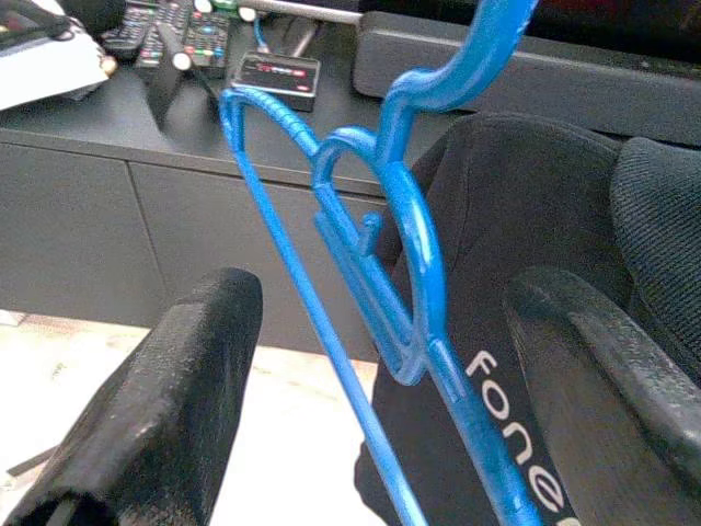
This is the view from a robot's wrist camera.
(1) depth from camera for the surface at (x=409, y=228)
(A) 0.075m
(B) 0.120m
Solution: (B) 0.120m
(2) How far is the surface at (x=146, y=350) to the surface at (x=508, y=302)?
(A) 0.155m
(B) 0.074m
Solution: (B) 0.074m
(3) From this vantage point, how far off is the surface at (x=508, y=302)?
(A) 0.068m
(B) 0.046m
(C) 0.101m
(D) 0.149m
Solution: (C) 0.101m
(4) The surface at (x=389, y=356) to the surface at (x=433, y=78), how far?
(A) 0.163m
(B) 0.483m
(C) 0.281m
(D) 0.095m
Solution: (D) 0.095m
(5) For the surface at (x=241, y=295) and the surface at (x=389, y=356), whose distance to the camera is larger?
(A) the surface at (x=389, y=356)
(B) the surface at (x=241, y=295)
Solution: (A) the surface at (x=389, y=356)
